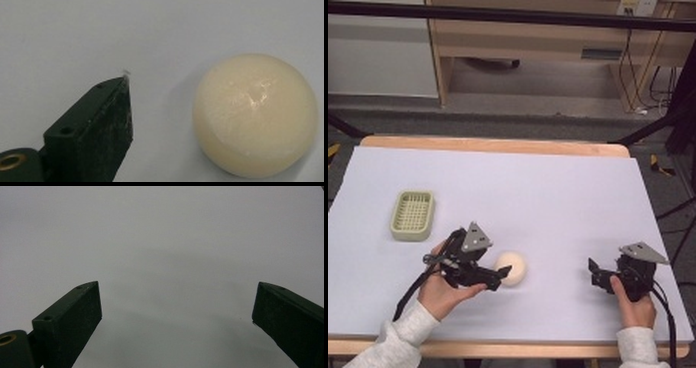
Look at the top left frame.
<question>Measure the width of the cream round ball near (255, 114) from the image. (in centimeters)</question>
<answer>roughly 6.3 cm</answer>
